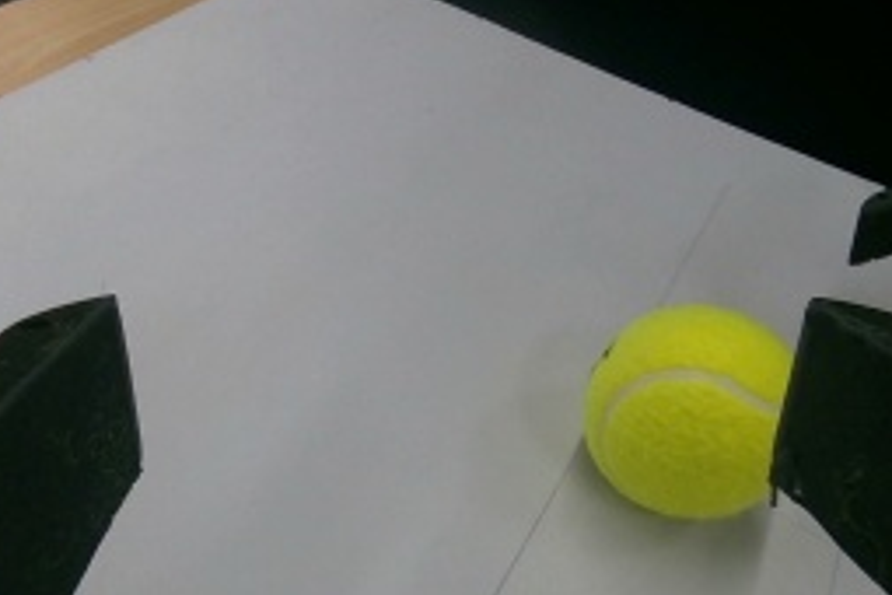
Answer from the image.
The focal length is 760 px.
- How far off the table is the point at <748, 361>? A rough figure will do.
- 0.06 metres.
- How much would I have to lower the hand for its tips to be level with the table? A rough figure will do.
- 0.13 metres.
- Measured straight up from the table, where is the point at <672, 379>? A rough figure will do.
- 0.06 metres.
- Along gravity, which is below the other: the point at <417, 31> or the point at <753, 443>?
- The point at <417, 31>.
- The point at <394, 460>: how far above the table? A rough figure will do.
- 0.00 metres.
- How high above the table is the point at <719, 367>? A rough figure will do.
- 0.06 metres.
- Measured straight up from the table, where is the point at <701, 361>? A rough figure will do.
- 0.06 metres.
